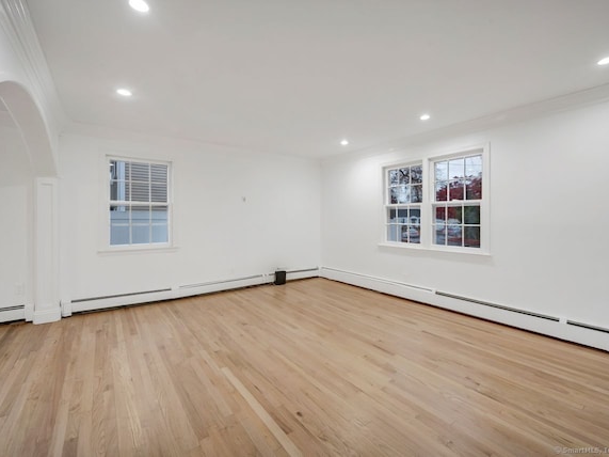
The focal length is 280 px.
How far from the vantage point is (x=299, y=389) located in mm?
2287

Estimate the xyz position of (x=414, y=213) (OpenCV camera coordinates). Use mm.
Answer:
(1865, -262, 4813)

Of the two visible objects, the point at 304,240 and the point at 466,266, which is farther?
the point at 304,240

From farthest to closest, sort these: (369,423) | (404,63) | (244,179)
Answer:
(244,179), (404,63), (369,423)

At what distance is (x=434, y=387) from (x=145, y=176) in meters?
4.84

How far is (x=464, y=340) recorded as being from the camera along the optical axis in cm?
319

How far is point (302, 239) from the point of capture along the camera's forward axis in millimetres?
6371

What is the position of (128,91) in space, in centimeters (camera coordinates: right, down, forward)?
(-188, -146, 300)

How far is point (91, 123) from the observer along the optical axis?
4.03 m

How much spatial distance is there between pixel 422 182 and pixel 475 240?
3.93 ft

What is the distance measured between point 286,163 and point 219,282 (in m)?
2.80

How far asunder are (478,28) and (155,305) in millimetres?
5029

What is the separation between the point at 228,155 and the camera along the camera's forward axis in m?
5.29

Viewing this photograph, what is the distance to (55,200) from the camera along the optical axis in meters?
3.72

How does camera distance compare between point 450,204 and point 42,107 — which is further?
point 450,204

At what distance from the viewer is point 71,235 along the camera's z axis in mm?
3964

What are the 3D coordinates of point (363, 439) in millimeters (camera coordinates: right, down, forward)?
(367, 1322, 1774)

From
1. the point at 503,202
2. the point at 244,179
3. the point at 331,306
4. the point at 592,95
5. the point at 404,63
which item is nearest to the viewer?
the point at 404,63

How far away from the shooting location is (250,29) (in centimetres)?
201

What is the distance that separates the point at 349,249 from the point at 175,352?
3.86 meters

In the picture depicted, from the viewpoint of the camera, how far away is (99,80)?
277 cm

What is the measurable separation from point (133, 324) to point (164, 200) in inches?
80.9
